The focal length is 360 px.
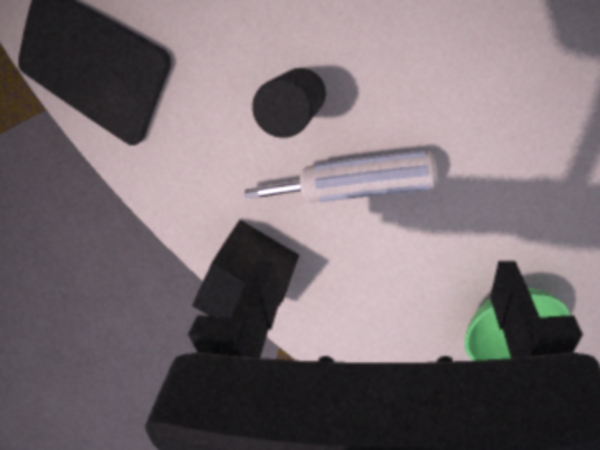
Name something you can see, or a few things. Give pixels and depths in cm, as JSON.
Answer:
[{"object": "block", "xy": [237, 268], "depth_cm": 21.7}, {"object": "phone", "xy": [93, 63], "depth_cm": 20.4}, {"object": "screwdriver", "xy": [359, 177], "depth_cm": 19.2}, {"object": "cylinder", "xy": [288, 101], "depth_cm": 16.2}]

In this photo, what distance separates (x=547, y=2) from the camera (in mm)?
134

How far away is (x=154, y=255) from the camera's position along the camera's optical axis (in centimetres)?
69.7

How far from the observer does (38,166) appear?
0.566 m

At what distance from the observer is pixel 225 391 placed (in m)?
0.090

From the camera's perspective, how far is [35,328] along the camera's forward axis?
0.443 meters

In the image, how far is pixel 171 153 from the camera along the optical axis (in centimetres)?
23.6

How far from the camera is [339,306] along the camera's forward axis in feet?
0.906

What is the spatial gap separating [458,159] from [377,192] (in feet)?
0.175

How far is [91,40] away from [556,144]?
30.0cm

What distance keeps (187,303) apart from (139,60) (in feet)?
1.892

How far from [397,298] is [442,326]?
4.8cm

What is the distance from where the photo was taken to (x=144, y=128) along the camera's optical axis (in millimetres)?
223

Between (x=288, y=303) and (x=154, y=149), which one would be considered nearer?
(x=154, y=149)

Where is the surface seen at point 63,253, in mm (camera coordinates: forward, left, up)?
(541, 412, -41)

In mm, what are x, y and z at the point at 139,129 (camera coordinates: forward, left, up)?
(223, 108, 63)
